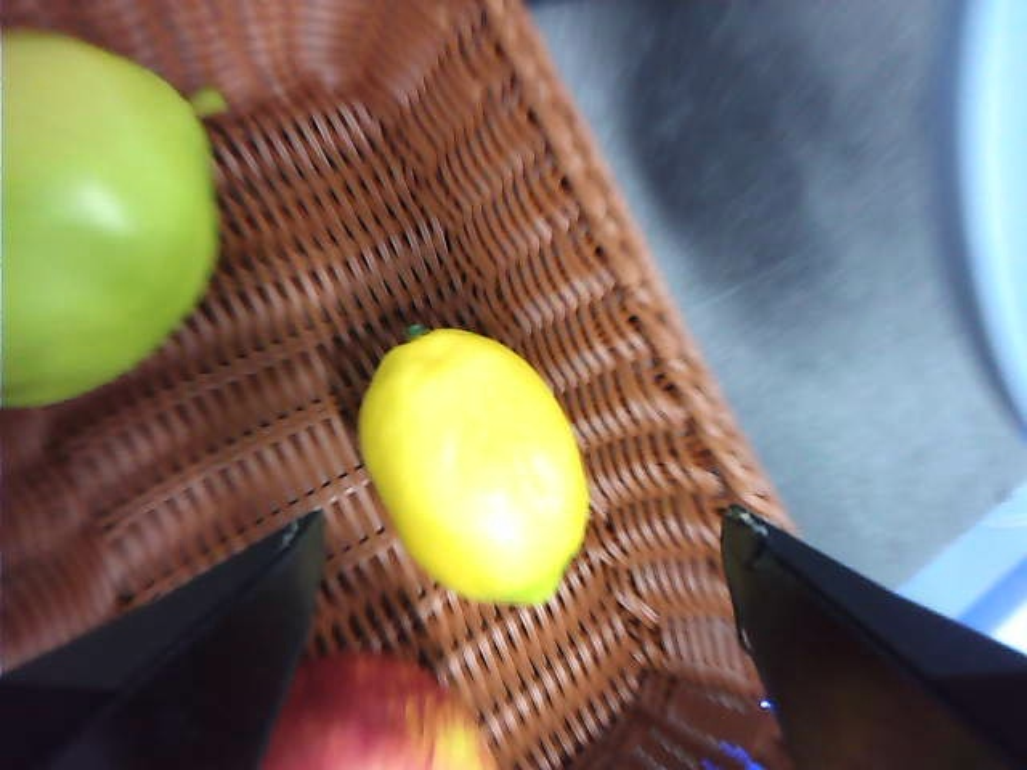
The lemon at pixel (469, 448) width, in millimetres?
53 millimetres.
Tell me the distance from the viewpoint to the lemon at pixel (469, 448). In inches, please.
7.2 inches.
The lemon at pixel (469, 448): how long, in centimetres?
7.9 centimetres.
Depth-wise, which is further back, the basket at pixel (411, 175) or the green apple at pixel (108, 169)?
The basket.
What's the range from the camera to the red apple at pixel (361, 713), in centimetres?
16.0 centimetres.
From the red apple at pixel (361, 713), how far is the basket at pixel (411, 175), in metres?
0.169 metres.
